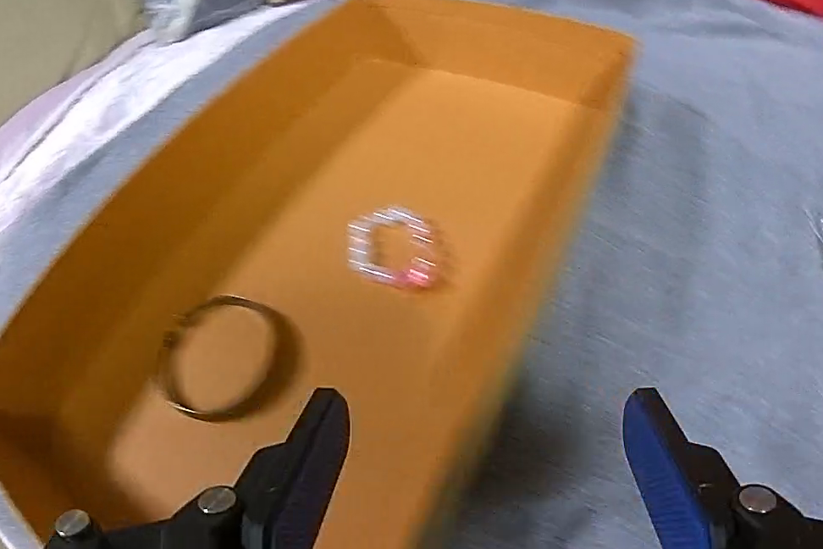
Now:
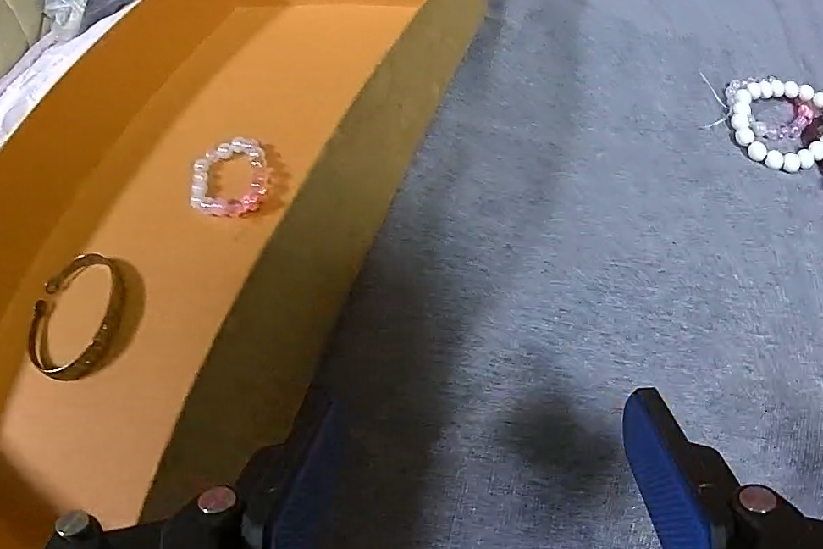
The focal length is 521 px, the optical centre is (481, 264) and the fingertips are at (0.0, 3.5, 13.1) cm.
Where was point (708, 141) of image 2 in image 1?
[804, 269]
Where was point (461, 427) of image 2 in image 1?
[607, 507]
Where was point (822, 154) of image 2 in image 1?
out of view
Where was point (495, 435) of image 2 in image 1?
[629, 520]
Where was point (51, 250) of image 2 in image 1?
[176, 276]
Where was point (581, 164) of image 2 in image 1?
[704, 280]
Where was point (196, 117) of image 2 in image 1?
[343, 170]
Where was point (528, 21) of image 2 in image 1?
[657, 130]
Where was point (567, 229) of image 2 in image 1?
[695, 339]
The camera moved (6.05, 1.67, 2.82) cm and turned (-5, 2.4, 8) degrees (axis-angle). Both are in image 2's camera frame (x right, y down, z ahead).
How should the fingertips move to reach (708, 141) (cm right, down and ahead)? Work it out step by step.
In image 1: (804, 269)
Lens distortion: too large to triangulate
Depth: about 23.3 cm
Right of the camera: about 11.1 cm
Down from the camera: about -6.0 cm
From the fingertips = (right, down, depth) - fingertips = (11.1, -6.0, 23.3) - (0.0, 3.5, 13.1) = (11.1, -9.5, 10.2) cm
Would the fingertips close on that exact spot? no
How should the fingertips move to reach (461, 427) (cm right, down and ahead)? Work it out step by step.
In image 1: (607, 507)
Lens distortion: too large to triangulate
Depth: about 16.3 cm
Right of the camera: about -0.7 cm
Down from the camera: about 5.3 cm
From the fingertips = (right, down, depth) - fingertips = (-0.7, 5.3, 16.3) - (0.0, 3.5, 13.1) = (-0.7, 1.8, 3.2) cm
Would the fingertips close on that exact spot? no
